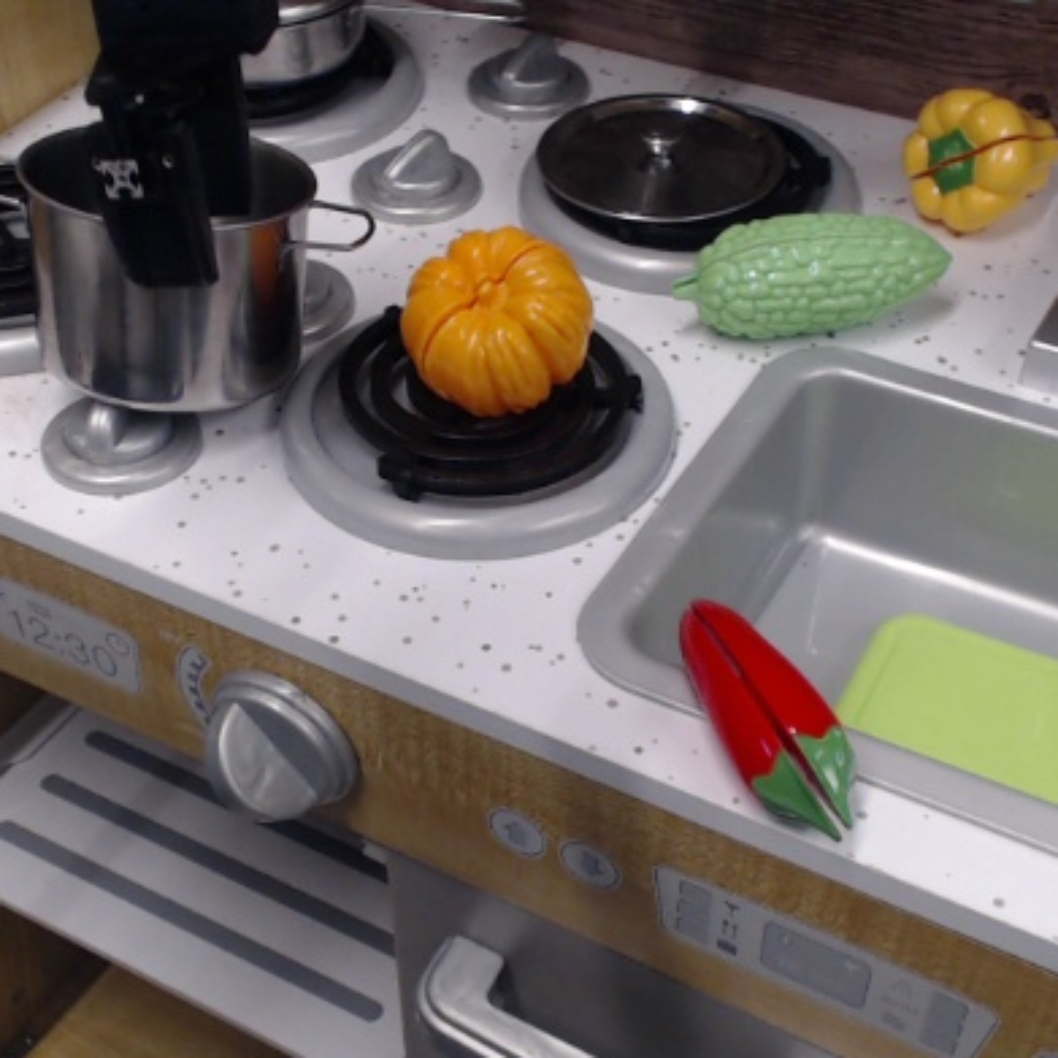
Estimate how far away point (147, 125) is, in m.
0.451
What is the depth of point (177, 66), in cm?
45.0
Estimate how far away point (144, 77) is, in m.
0.442
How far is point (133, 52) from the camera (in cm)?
45.9
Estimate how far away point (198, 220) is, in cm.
46.9
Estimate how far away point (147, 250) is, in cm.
48.1
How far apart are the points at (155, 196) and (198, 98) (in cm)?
6.0
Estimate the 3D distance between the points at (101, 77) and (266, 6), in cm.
5.4
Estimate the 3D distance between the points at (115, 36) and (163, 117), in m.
0.025
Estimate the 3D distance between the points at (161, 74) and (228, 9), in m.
0.028
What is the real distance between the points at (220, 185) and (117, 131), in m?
0.089
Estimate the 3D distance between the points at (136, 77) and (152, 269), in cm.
6.0
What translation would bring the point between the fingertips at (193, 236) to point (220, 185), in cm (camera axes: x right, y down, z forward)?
0.5, -2.1, 1.8
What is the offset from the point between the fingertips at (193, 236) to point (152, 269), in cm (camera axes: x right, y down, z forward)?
-0.6, 1.6, -2.8
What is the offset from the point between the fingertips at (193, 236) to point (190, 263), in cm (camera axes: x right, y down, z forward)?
0.5, 1.5, -2.9
